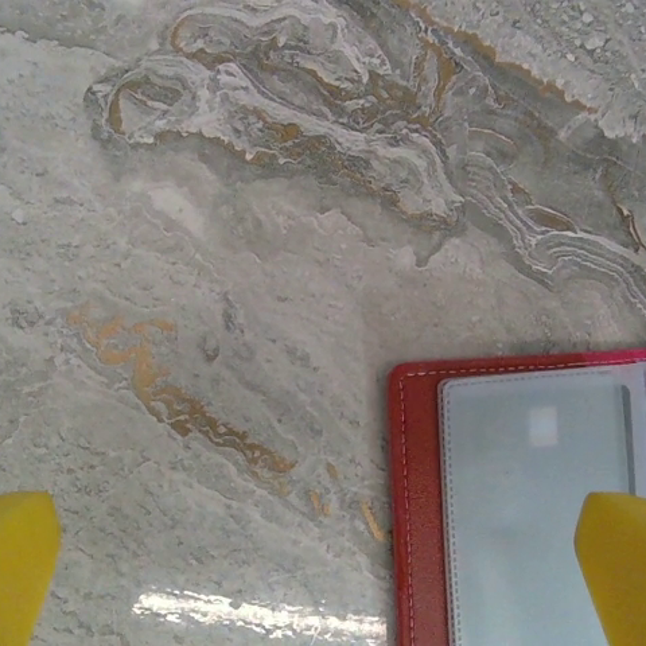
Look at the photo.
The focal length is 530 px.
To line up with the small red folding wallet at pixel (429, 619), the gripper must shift right.
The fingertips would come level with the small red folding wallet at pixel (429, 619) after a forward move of 3 cm.
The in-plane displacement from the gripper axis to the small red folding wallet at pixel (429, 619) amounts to 3 cm right and 7 cm down.
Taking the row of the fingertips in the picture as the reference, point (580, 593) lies below it.
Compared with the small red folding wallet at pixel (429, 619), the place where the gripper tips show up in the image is higher.
